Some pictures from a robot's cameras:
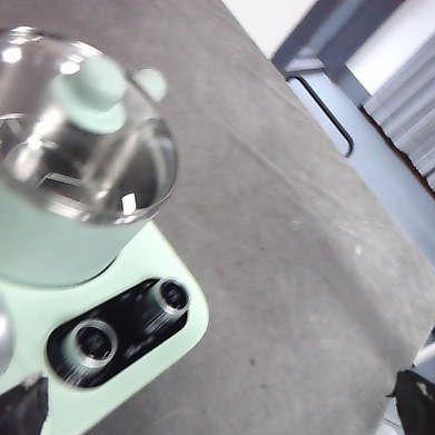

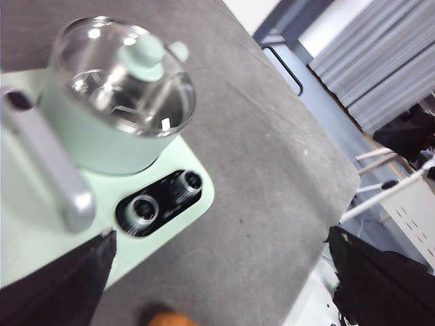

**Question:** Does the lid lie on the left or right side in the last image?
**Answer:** Left

